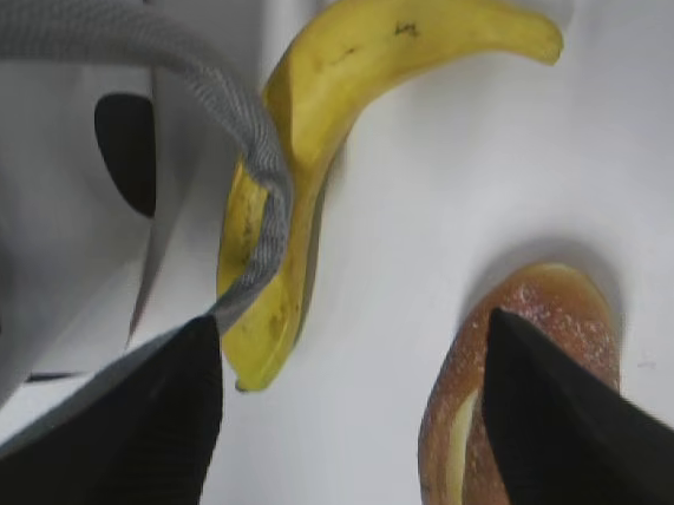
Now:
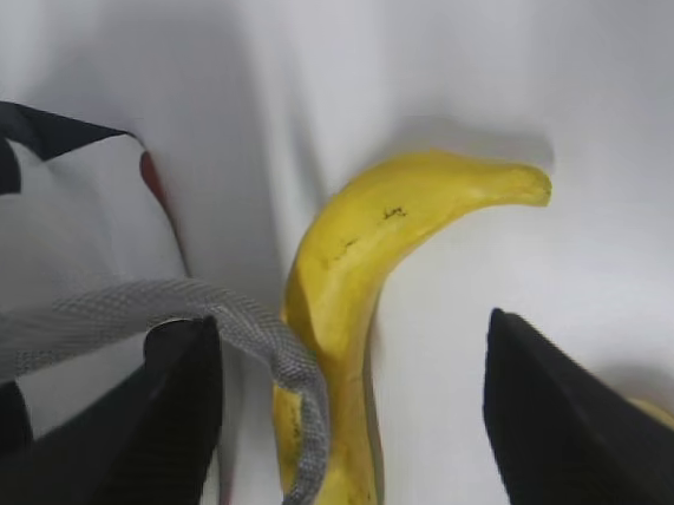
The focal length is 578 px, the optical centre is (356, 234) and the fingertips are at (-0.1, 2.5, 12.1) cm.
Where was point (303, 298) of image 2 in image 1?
[288, 97]
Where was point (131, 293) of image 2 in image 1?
[133, 16]
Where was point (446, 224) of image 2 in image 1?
[452, 59]
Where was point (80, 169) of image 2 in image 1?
out of view
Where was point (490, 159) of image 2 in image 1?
[514, 2]
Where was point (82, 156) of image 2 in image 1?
out of view
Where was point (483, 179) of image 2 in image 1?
[503, 19]
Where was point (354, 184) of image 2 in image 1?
out of view
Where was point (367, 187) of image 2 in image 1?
out of view
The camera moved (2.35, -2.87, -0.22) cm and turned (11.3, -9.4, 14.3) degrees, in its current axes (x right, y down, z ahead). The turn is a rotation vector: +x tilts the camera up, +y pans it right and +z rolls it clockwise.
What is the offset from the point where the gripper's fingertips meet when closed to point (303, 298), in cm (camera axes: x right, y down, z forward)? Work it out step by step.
In image 1: (288, 97)
Lens distortion: small
Corrected for the turn = (288, 97) rotated by (-11.3, 9.4, -14.3) degrees = (366, 222)
Parallax in y = 222 - 298 = -76 px
Pixels from centre = 222 - 234 = -12 px
Depth = (focal length · move down - pixels from centre · move ahead) / parallax = (578 · (-2.87) - (-12) · (-0.22)) / (-76) = (-1658.86 - 2.64) / (-76) = -1661.5 / (-76) = 21.9 cm
Right of the camera = (x - centre x) · depth / focal length = (303 - 356) · 21.9 / 578 = -2.0 cm
Down from the camera = (y - centre y) · depth / focal length = (298 - 234) · 21.9 / 578 = 2.4 cm
Offset = (right, down, depth) - fingertips = (-2.0, 2.4, 21.9) - (-0.1, 2.5, 12.1) = (-1.9, -0.1, 9.8) cm
Between the fingers? no
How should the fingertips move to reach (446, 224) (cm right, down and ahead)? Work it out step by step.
In image 1: (452, 59)
Lens distortion: small
Corrected for the turn = (452, 59) rotated by (-11.3, 9.4, -14.3) degrees = (513, 143)
Parallax in y = 143 - 224 = -81 px
Pixels from centre = 143 - 234 = -91 px
Depth = (focal length · move down - pixels from centre · move ahead) / parallax = (578 · (-2.87) - (-91) · (-0.22)) / (-81) = (-1658.86 - 20.02) / (-81) = -1678.88 / (-81) = 20.7 cm
Right of the camera = (x - centre x) · depth / focal length = (446 - 356) · 20.7 / 578 = 3.2 cm
Down from the camera = (y - centre y) · depth / focal length = (224 - 234) · 20.7 / 578 = -0.4 cm
Offset = (right, down, depth) - fingertips = (3.2, -0.4, 20.7) - (-0.1, 2.5, 12.1) = (3.3, -2.9, 8.6) cm
Between the fingers? no
